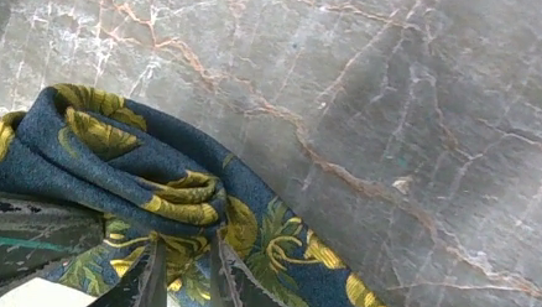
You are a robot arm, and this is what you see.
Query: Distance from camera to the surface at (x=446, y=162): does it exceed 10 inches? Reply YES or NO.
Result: NO.
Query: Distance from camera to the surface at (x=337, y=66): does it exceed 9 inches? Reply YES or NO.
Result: NO.
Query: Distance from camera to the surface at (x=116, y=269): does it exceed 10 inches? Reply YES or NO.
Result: NO.
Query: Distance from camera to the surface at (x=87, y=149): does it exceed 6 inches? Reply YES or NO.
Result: NO.
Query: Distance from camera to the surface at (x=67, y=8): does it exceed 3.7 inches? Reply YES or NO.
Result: YES.
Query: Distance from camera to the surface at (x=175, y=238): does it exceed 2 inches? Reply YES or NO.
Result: YES.
